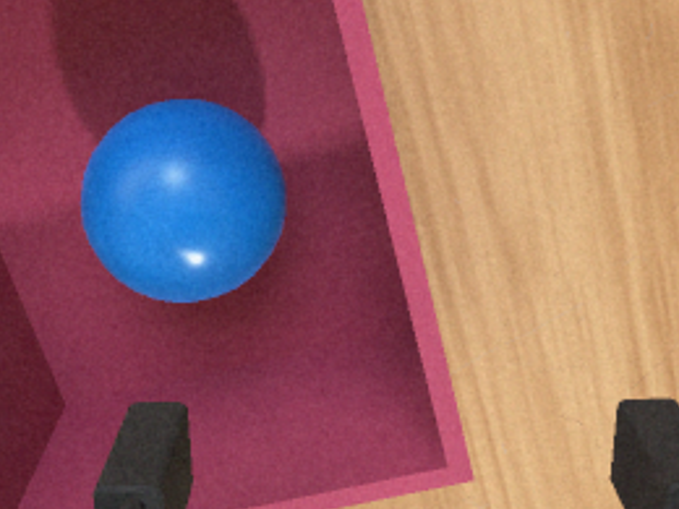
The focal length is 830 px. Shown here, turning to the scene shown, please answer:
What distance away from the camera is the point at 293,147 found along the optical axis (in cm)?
25.4

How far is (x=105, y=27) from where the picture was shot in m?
0.236

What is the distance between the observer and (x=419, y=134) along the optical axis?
0.840 ft

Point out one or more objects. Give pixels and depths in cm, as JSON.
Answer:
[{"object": "ball", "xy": [184, 199], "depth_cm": 20.2}]

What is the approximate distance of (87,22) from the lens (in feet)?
0.770

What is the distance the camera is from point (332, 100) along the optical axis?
9.74 inches
